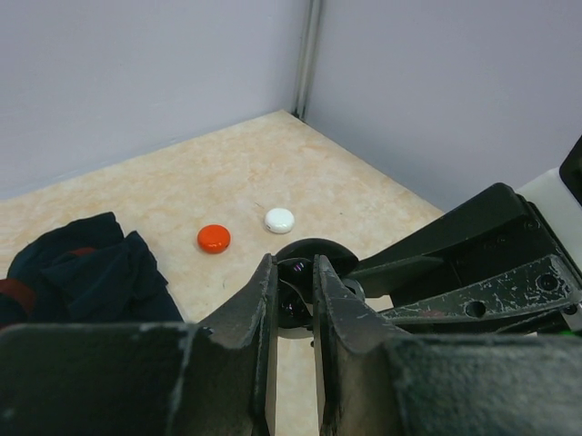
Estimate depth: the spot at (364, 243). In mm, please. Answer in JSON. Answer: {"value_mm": 590}
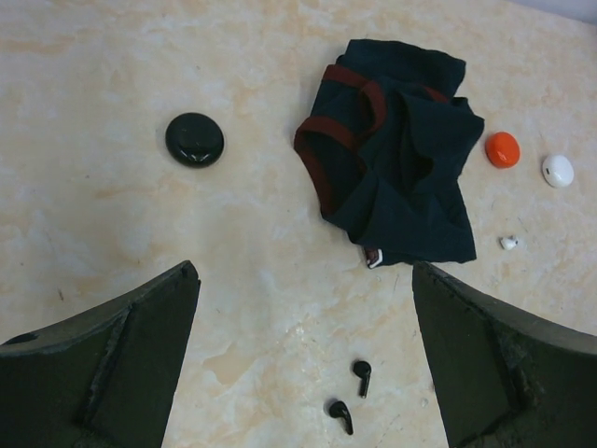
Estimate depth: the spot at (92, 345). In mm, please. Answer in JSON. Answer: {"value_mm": 77}
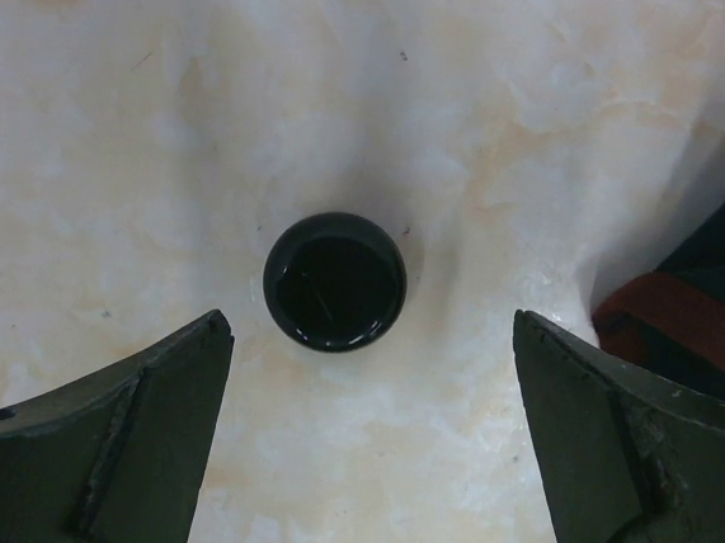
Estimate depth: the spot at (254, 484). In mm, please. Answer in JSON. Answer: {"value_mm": 203}
